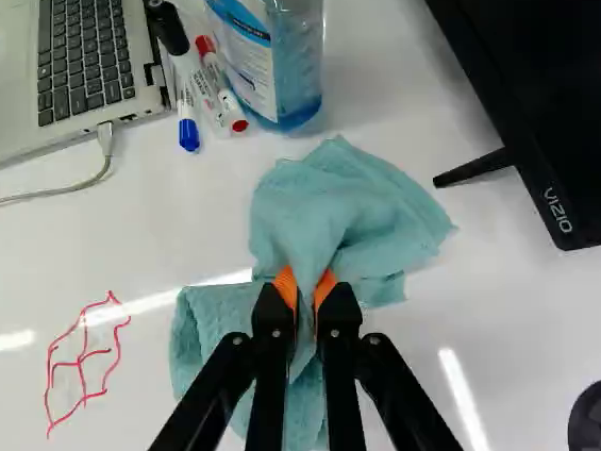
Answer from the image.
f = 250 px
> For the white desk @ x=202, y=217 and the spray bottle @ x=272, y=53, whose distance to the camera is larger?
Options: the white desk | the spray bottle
the white desk
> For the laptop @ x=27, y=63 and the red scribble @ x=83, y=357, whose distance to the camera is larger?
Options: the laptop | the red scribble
the laptop
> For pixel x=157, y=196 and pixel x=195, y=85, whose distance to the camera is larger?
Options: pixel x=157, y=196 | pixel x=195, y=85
pixel x=157, y=196
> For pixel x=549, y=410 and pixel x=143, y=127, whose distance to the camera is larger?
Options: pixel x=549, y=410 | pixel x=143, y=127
pixel x=143, y=127
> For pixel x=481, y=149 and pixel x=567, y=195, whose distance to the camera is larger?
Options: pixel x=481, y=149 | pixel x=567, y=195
pixel x=481, y=149
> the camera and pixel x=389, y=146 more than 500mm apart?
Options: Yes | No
No
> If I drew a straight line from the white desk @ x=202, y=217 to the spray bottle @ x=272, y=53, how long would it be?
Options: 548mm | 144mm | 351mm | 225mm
144mm
